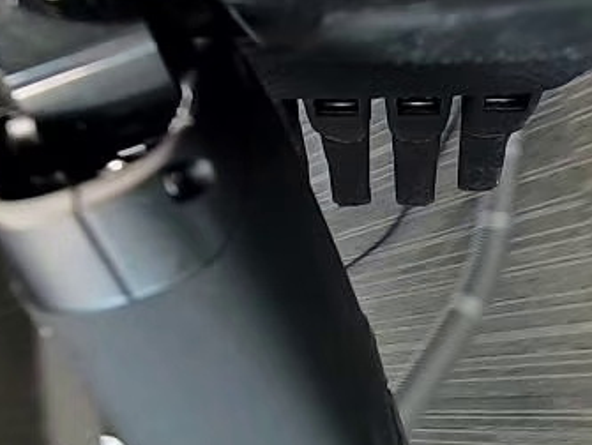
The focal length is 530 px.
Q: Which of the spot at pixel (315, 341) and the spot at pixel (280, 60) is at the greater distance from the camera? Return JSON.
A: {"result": "spot at pixel (280, 60)"}
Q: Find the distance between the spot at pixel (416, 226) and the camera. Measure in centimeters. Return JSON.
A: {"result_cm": 77.1}
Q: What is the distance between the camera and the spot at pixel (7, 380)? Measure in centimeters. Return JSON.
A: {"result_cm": 21.7}
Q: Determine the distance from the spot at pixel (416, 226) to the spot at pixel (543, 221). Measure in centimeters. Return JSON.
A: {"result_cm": 19.4}
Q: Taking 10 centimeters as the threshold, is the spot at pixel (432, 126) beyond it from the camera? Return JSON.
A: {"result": true}
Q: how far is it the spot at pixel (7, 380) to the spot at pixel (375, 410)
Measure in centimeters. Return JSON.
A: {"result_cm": 19.7}
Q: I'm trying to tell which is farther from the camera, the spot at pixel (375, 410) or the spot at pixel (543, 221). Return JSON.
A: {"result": "spot at pixel (543, 221)"}
